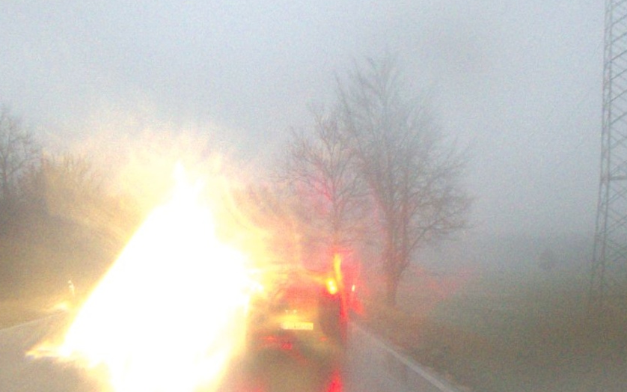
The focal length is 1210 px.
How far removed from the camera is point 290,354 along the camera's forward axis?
60.9ft

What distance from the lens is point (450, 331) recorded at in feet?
78.0

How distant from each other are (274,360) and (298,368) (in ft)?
1.26

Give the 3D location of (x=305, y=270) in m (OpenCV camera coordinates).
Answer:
(-0.12, 1.13, 19.11)

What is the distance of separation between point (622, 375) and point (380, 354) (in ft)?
20.4

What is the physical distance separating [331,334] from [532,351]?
360cm

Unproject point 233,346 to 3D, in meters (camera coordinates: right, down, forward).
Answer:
(-1.23, 2.22, 18.56)

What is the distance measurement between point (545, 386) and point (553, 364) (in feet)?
7.34

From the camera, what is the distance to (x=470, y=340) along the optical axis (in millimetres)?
21951

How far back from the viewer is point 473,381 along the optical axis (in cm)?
1546

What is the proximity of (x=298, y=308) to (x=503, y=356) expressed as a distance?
3205 millimetres

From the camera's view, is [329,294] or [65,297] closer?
[329,294]

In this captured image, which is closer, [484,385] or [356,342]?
[484,385]

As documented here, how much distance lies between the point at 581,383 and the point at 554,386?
26.7 inches

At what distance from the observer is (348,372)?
18.5 meters

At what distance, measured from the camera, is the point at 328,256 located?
740 inches

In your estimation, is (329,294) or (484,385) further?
(329,294)

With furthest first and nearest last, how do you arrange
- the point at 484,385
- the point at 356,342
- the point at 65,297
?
the point at 65,297 → the point at 356,342 → the point at 484,385

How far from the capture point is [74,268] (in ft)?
133

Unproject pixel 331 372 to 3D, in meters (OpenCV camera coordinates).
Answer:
(0.28, 2.61, 18.62)

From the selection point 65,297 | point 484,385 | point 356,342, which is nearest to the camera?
point 484,385

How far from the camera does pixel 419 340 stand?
2277cm

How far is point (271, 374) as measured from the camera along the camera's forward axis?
18.6 m
